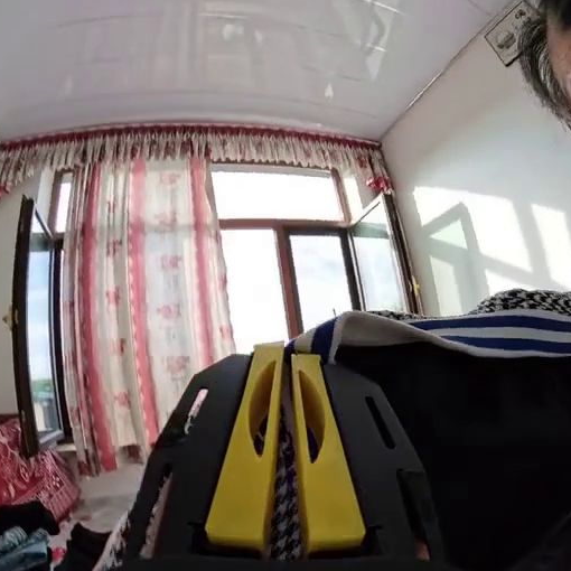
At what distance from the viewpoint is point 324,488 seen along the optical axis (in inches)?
2.45

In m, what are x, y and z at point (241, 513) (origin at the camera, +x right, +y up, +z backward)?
(-0.010, -0.049, -0.056)

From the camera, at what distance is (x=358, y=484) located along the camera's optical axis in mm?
63

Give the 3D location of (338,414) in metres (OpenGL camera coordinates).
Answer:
(0.015, -0.037, -0.084)

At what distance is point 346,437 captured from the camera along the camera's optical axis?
7.7 centimetres

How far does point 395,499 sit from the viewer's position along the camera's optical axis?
0.06 m

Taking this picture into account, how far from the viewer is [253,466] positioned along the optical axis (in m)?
0.07

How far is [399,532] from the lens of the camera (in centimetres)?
5.1

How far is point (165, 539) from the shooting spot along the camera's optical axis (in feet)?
0.16

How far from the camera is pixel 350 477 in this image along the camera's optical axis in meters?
0.07

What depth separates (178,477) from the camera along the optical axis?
6.4cm

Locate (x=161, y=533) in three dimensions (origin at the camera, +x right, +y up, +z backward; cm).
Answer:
(-2.8, -5.1, -5.0)
